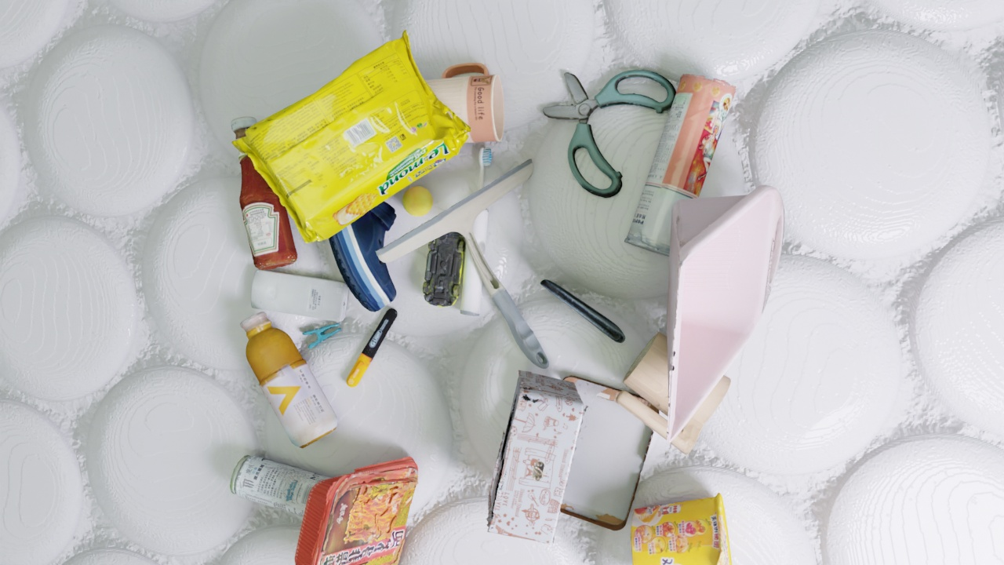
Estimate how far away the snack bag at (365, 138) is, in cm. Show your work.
Edges: (273, 192), (431, 89)
Physical size ≈ 22.4 cm
Size in the image = sqrt((431 - 273)^2 + (192 - 89)^2) = 189 px
Focal length ≈ 720 px
Depth = focal length * physical size / size in the image = 720 * 22.4 / 189 = 85.3 cm
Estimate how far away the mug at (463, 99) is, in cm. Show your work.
Edges: (467, 62), (467, 142)
Physical size ≈ 10.2 cm
Size in the image = 142 - 62 = 80 px
Depth = focal length * physical size / size in the image = 720 * 10.2 / 80 = 91.8 cm
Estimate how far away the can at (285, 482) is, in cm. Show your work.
Edges: (229, 487), (329, 477)
Physical size ≈ 13.7 cm
Size in the image = sqrt((329 - 229)^2 + (487 - 477)^2) = 100 px
Depth = focal length * physical size / size in the image = 720 * 13.7 / 100 = 98.6 cm
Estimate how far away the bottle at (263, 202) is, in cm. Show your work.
Edges: (241, 116), (278, 267)
Physical size ≈ 21.1 cm
Size in the image = sqrt((278 - 241)^2 + (267 - 116)^2) = 155 px
Depth = focal length * physical size / size in the image = 720 * 21.1 / 155 = 98.0 cm
